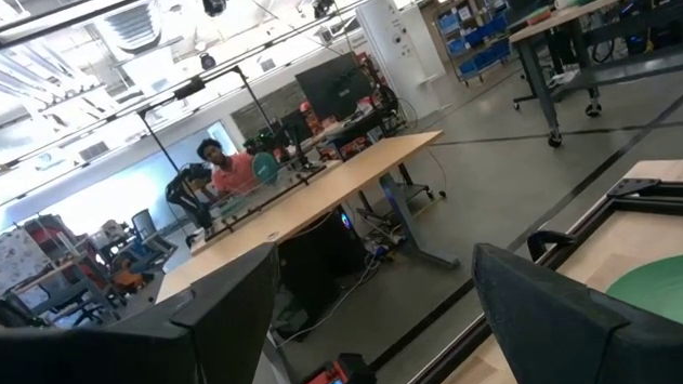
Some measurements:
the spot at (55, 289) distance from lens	3.97 m.
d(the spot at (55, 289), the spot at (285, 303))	3.37 m.
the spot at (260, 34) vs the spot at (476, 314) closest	The spot at (476, 314).
